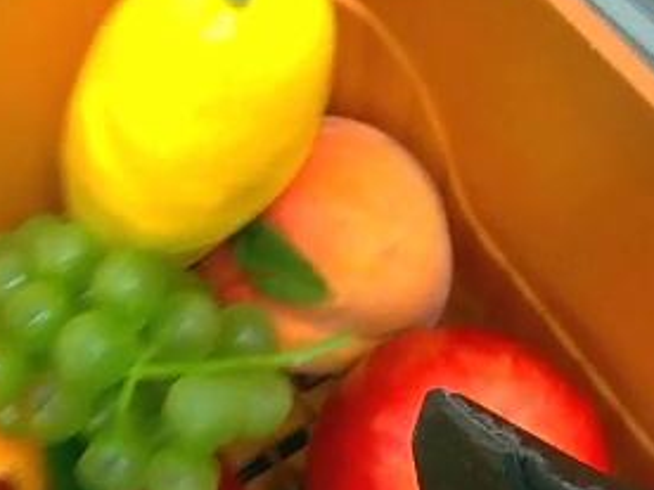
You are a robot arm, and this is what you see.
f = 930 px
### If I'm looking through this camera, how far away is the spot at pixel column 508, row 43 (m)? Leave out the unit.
0.219

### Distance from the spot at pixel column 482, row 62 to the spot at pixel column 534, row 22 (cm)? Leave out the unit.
2.7

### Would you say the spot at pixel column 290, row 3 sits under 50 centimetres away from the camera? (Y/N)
Y

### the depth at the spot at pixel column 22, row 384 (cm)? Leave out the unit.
22.3

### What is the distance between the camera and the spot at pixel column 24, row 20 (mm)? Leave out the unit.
218

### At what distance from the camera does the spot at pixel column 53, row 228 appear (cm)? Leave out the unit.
23.9

